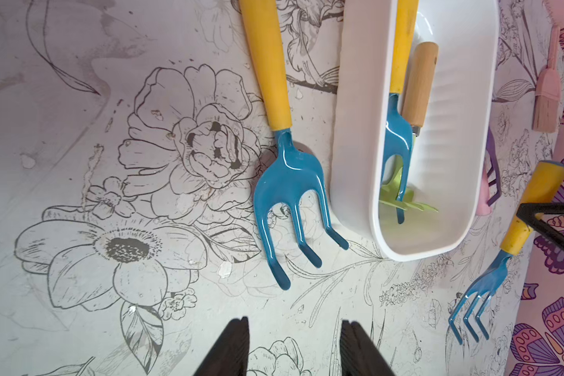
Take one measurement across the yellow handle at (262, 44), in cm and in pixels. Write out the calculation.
True size ≈ 2.3 cm
Opposite edges: (249, 47), (281, 42)
Apparent size = sqrt((281 - 249)^2 + (47 - 42)^2) = 32 px
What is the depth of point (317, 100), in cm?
23.1
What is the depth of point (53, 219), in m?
0.144
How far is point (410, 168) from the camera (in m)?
0.312
